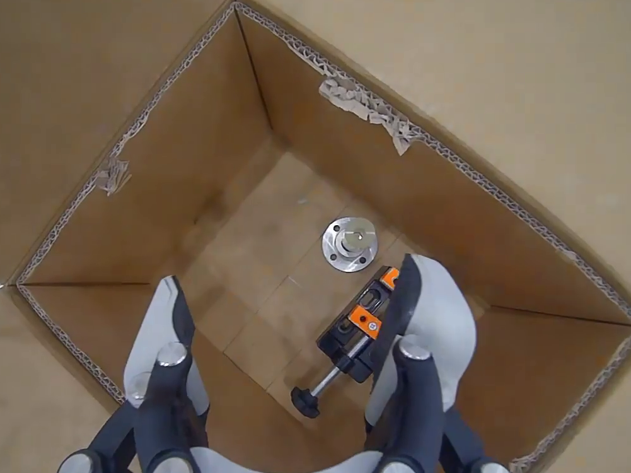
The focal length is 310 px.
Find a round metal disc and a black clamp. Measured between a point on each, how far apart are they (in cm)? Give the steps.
Round metal disc: at (350, 246), depth ≈ 31.4 cm
Black clamp: at (353, 332), depth ≈ 29.2 cm
Difference across the image ≈ 8.1 cm
Depth difference = 31.4 - 29.2 = 2.2 cm
Straight-line distance = sqrt(difference across the image^2 + depth difference^2) = sqrt(8.1^2 + 2.2^2) = 8.4 cm
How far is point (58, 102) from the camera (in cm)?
15.1
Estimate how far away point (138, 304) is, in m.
0.283
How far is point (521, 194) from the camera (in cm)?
15.4
